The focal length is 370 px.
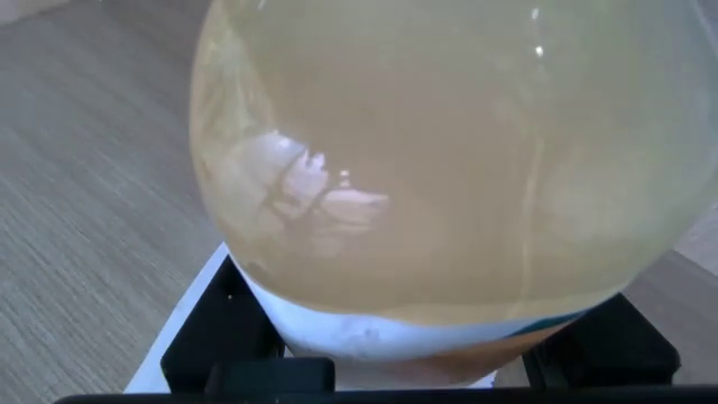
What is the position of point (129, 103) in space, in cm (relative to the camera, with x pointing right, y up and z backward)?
(-22.2, 9.5, -35.1)

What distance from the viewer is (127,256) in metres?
0.27

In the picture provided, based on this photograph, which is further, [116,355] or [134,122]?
[134,122]

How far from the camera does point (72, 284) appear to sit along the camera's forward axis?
0.838 ft

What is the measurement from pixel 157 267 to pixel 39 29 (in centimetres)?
32.0

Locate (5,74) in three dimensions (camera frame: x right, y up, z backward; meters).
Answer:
(-0.336, 0.121, -0.344)

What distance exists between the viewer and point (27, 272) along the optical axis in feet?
0.83

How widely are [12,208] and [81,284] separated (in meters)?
0.09

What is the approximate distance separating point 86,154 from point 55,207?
0.05 meters

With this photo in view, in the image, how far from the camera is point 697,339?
31.2cm

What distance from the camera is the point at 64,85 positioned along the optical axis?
1.146ft

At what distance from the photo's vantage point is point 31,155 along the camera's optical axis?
304 millimetres

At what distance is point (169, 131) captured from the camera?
34.1cm

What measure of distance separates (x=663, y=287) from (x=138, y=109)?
0.52 meters

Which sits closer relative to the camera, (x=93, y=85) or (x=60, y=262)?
(x=60, y=262)

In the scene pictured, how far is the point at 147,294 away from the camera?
0.26m

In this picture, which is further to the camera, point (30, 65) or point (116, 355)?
point (30, 65)

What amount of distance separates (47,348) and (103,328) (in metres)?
0.03

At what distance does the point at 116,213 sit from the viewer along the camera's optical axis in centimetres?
28.9

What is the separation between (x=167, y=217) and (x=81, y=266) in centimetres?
6.7

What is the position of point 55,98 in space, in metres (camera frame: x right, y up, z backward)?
(-0.285, 0.097, -0.339)
